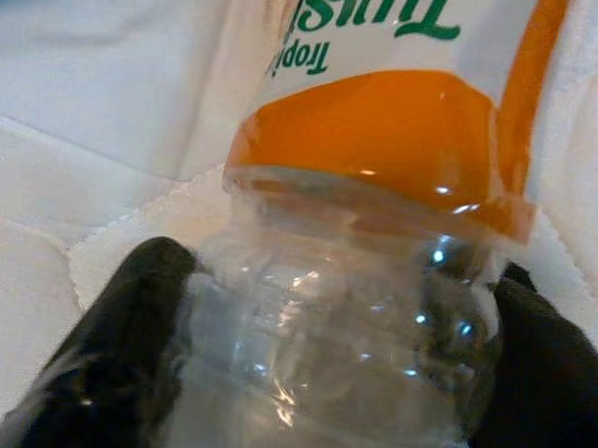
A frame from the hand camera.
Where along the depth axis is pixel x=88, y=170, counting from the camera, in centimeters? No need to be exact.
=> roughly 11 cm
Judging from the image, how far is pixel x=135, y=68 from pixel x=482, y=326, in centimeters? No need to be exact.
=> roughly 10 cm
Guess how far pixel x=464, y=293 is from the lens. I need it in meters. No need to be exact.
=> roughly 0.07 m
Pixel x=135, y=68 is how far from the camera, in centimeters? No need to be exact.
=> roughly 11 cm
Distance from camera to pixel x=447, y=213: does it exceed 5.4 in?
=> no
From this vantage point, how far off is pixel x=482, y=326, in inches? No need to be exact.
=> roughly 3 in
